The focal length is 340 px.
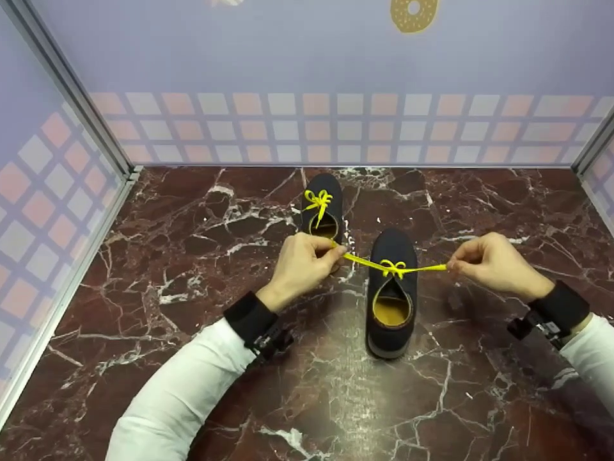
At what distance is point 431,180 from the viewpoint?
81.0 cm

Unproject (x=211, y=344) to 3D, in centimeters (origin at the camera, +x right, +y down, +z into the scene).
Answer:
(-12.4, 15.1, 46.1)

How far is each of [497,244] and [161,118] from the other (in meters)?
0.77

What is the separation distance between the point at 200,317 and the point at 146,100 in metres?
0.51

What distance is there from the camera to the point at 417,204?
765mm

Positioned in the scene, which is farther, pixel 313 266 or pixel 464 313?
pixel 464 313

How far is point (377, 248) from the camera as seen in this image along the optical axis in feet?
2.12

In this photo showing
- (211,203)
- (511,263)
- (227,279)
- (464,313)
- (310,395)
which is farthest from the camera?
(211,203)

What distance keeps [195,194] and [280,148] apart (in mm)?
235

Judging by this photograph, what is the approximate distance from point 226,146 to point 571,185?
0.87 m

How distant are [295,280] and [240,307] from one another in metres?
0.09

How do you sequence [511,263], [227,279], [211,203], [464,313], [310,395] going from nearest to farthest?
[511,263] → [310,395] → [464,313] → [227,279] → [211,203]

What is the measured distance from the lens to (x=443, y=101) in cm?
74.2

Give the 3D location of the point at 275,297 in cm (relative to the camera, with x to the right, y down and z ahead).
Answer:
(-4.4, 9.8, 49.7)

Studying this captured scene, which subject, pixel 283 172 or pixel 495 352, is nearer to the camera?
pixel 495 352

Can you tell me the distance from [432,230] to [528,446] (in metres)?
0.41

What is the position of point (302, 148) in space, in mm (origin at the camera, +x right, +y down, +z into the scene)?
(-10, -209, 872)

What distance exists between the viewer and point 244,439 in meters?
0.50

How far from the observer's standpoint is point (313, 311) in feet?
2.04

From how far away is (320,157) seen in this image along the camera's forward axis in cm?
88.8

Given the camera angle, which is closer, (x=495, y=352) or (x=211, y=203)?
(x=495, y=352)

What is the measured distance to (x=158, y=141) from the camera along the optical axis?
2.936 feet

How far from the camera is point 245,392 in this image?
54.4cm
